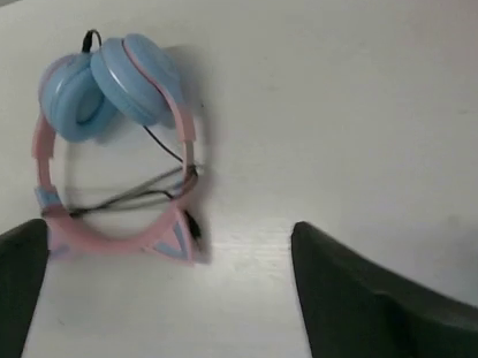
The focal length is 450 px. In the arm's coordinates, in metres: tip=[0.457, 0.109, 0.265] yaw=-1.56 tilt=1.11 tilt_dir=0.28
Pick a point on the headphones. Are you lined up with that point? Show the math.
Headphones: pixel (130, 78)
Going straight down, the gripper lands at: (325, 242)
Error right in the picture: about -0.142 m
Error up in the picture: about 0.139 m
Picture right, in the arm's axes = (cos(yaw), sin(yaw)) = (cos(-1.56), sin(-1.56)) = (0.011, -1.000)
Picture up, in the arm's axes = (-sin(yaw), cos(yaw)) = (1.000, 0.011)
Move = error right * picture right + error up * picture up = -0.142 * (0.011, -1.000) + 0.139 * (1.000, 0.011) = (0.137, 0.144) m
Target = tip + move = (0.457, 0.109) + (0.137, 0.144) = (0.594, 0.253) m
Distance to move = sqrt(0.137^2 + 0.144^2) = 0.199 m
Lined up (within 0.02 m)? 0.199 >= 0.02, so no
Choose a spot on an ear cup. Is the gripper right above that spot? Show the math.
Ear cup: pixel (78, 112)
Going straight down, the gripper lands at: (325, 242)
Error right in the picture: about -0.213 m
Error up in the picture: about 0.123 m
Picture right, in the arm's axes = (cos(yaw), sin(yaw)) = (cos(-1.56), sin(-1.56)) = (0.011, -1.000)
Picture up, in the arm's axes = (-sin(yaw), cos(yaw)) = (1.000, 0.011)
Move = error right * picture right + error up * picture up = -0.213 * (0.011, -1.000) + 0.123 * (1.000, 0.011) = (0.121, 0.214) m
Target = tip + move = (0.457, 0.109) + (0.121, 0.214) = (0.578, 0.323) m
Distance to move = sqrt(0.121^2 + 0.214^2) = 0.246 m
Lined up (within 0.02 m)? 0.246 >= 0.02, so no
